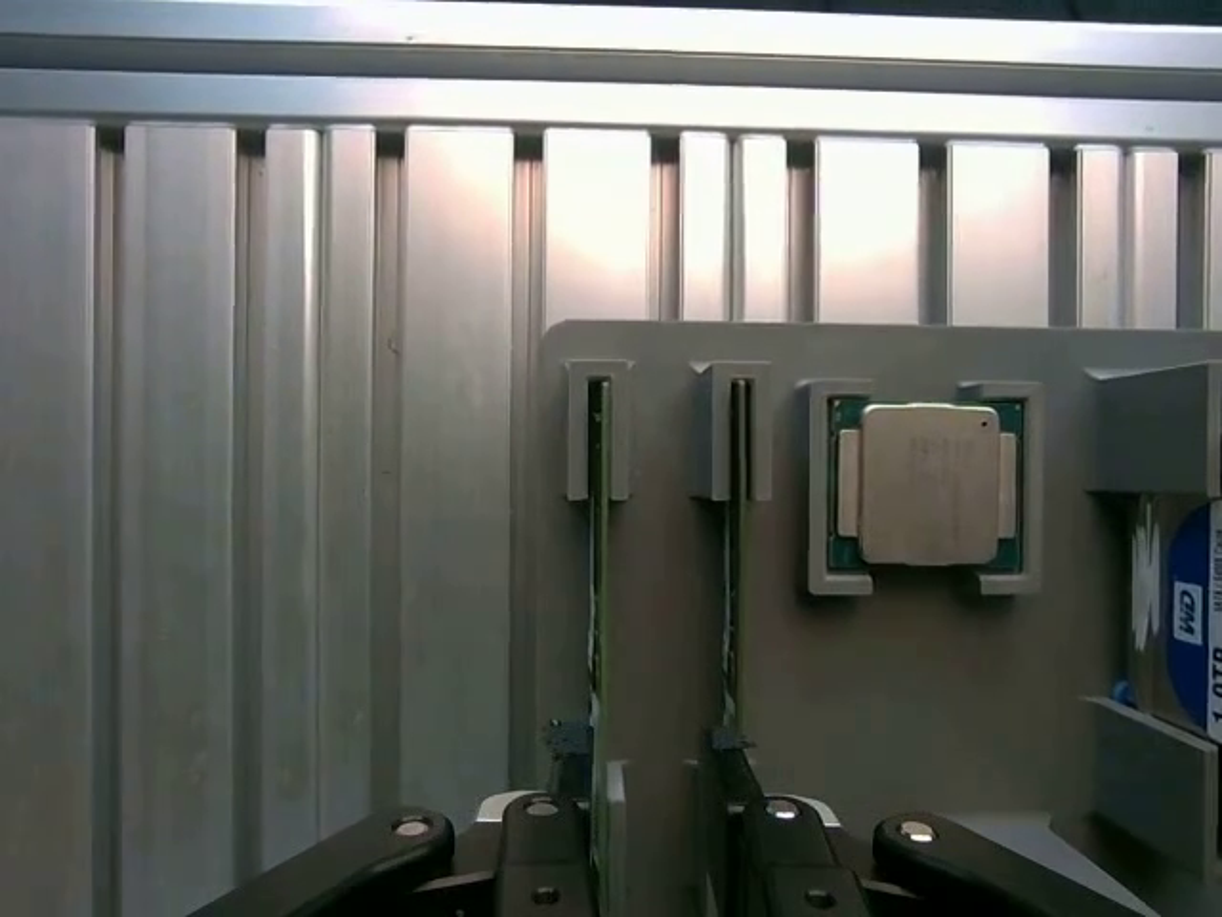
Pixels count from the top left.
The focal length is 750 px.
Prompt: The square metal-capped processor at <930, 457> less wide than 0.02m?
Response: no

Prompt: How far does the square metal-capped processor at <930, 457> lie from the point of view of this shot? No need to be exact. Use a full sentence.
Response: The range from the camera to the square metal-capped processor at <930, 457> is 0.20m.

